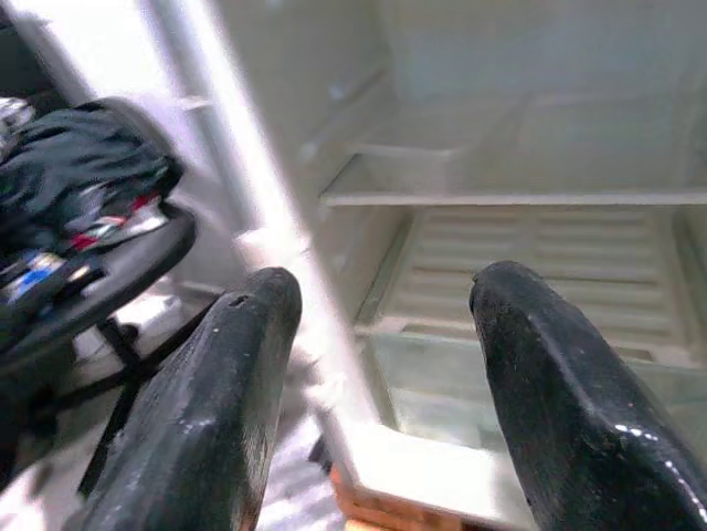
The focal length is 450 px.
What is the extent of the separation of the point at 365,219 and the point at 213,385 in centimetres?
52.7

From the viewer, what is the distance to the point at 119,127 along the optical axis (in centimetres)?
89.3

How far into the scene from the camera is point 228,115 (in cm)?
34.7

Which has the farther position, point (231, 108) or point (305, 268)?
point (305, 268)

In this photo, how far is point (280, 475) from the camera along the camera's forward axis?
887mm

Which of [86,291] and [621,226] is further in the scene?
[86,291]

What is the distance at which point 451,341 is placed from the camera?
48.5 centimetres

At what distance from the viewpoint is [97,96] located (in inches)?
40.61

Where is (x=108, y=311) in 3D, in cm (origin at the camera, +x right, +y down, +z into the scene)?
(-46.0, 9.9, 84.1)

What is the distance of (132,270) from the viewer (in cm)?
84.9

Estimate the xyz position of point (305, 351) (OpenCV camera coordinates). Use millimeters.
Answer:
(-53, 102, 498)

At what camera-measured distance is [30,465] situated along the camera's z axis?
1.01 metres

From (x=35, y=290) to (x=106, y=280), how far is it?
10.9 centimetres

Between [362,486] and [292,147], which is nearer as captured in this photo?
[292,147]

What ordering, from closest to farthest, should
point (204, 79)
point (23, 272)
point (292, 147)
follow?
1. point (204, 79)
2. point (292, 147)
3. point (23, 272)

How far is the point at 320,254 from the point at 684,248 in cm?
40.0

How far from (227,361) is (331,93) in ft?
1.53

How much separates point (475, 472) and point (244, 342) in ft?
1.95

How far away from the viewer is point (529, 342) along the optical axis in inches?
2.80

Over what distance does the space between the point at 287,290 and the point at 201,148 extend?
27.9 centimetres

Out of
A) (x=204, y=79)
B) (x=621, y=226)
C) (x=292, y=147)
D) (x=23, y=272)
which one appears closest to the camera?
(x=204, y=79)

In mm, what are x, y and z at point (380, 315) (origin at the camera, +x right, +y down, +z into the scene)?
(31, 65, 512)

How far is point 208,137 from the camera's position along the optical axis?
0.33m
